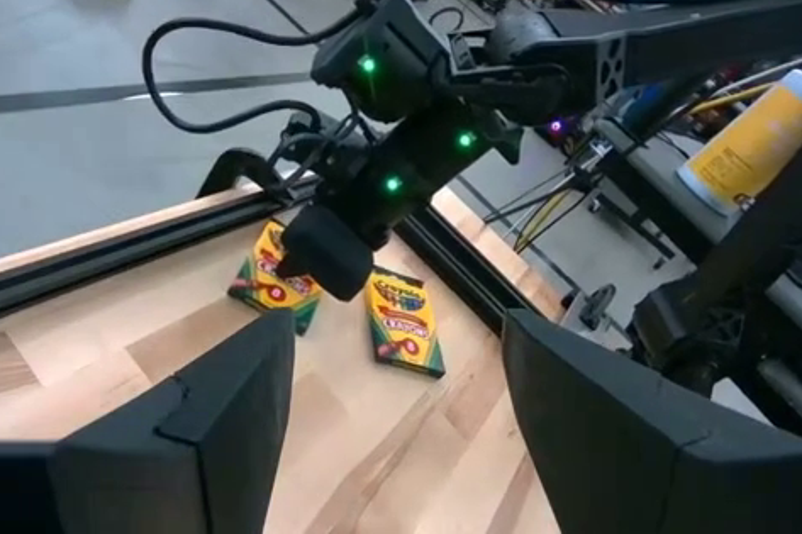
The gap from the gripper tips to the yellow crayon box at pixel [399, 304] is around 0.42 meters.
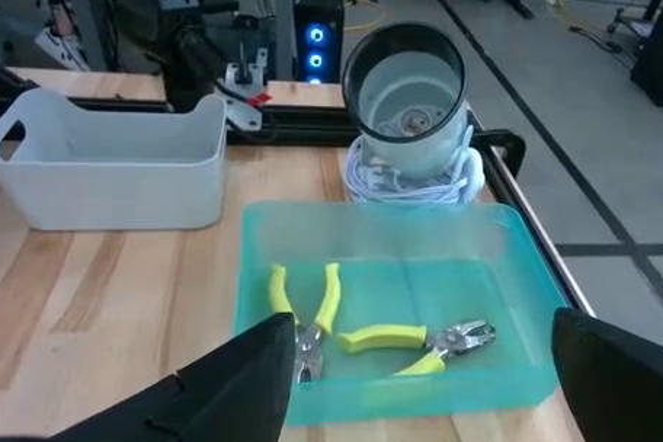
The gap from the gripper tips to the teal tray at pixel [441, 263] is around 0.38 meters.
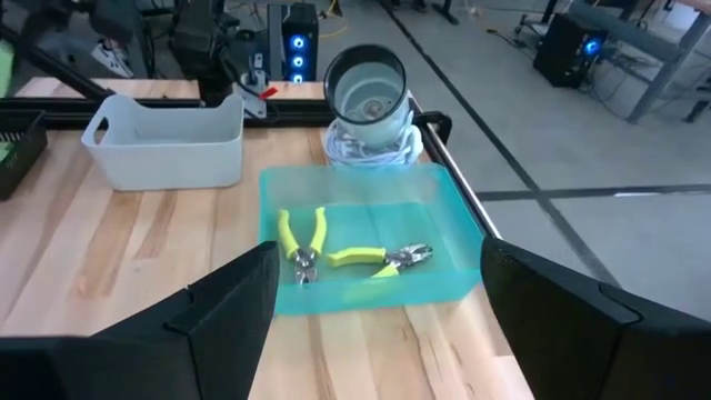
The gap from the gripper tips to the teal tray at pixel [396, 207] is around 0.43 meters.
